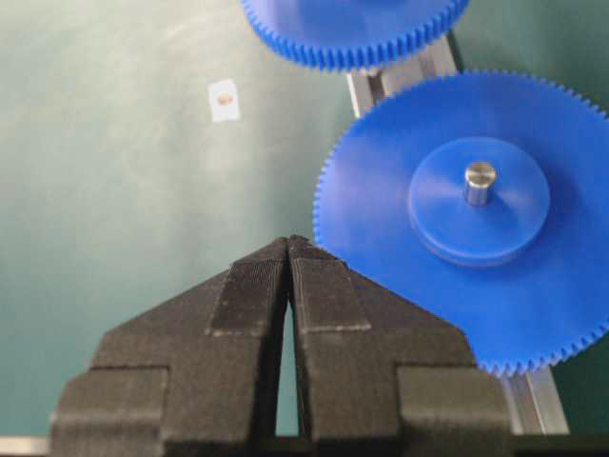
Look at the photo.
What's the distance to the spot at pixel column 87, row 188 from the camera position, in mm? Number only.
391
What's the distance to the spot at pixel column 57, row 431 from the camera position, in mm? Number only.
81
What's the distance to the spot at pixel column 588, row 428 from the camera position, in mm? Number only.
279
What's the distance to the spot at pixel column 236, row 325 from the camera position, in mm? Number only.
98
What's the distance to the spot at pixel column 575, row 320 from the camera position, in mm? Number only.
249
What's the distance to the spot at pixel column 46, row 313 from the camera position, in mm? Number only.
359
